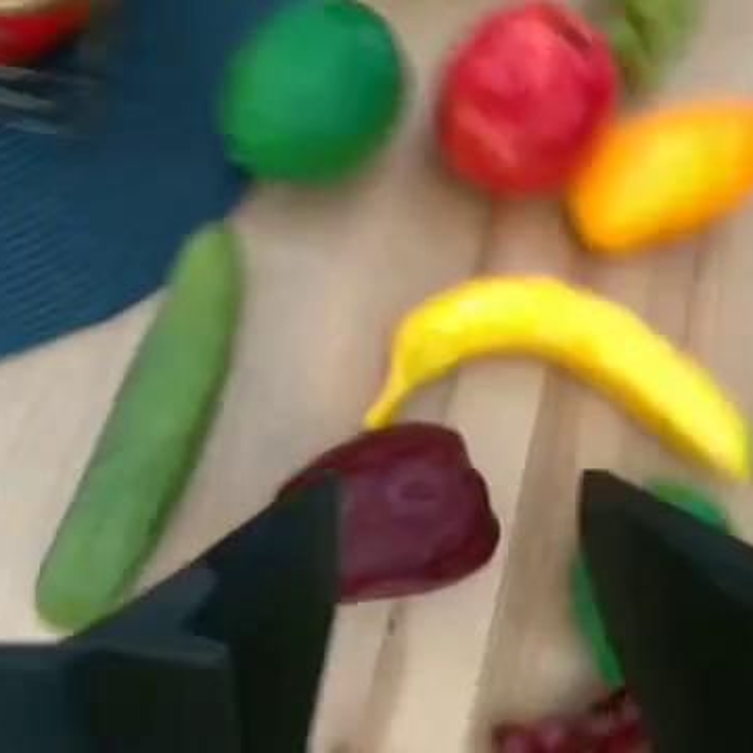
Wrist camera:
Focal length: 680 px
Operator: In pixel coordinates with the origin at the top-left and y increasing downward, which has the smaller y value: the cucumber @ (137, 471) or the red apple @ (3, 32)?
[1] the red apple
[2] the cucumber
Robot: [1] the red apple
Operator: Would sliding the red apple leftward in the image start closing the horizontal gap to the cucumber?
[1] no
[2] yes
Robot: [1] no
Operator: If a robot told to pick up whichever of the cucumber or the red apple is on the left grabbed the wrong one, which did it grab?
[1] the red apple
[2] the cucumber
Robot: [2] the cucumber
Operator: If the robot must leave behind whichever item appears nearer the bottom of the photo, which of the cucumber or the red apple does it take?
[1] the cucumber
[2] the red apple
Robot: [2] the red apple
